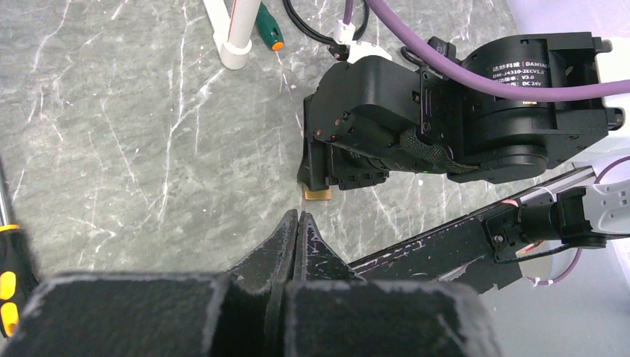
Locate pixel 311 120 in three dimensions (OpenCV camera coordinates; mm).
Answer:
(-2, -44, 235)

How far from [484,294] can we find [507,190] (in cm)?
20.1

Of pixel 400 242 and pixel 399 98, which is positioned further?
pixel 400 242

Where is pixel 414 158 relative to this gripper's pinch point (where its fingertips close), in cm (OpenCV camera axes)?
(7.7, -3.3, 7.7)

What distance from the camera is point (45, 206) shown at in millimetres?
311

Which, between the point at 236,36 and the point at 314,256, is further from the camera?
the point at 236,36

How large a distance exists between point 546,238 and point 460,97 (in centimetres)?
44.9

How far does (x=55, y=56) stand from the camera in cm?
34.2

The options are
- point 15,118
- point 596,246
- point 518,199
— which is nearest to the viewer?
point 15,118

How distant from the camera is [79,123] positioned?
1.109ft

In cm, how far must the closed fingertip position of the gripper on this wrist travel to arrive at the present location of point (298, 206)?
26.7

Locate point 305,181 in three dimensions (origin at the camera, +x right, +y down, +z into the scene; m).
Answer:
(-0.011, 0.002, 0.402)

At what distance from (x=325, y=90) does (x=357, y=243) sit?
0.27 meters

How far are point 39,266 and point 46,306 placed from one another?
1.186 ft

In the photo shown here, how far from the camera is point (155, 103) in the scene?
37.3 cm

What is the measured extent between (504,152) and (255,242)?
283 millimetres

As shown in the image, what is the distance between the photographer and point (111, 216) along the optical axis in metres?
0.33

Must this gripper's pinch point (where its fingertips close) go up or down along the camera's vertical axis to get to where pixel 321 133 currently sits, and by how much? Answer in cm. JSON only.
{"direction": "up", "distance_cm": 4.9}

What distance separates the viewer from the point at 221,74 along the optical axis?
412mm

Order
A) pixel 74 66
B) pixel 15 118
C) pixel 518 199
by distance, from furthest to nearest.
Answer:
pixel 518 199
pixel 74 66
pixel 15 118

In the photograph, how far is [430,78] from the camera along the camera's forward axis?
213 mm

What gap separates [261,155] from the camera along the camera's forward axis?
0.41 metres

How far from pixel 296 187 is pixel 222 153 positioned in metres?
0.10

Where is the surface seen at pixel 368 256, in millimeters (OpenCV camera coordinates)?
(74, 104, 443)

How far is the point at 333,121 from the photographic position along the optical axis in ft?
0.68

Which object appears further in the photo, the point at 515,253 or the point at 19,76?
the point at 515,253

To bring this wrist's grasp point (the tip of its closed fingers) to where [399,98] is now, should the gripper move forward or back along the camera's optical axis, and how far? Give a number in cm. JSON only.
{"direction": "forward", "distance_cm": 4.4}
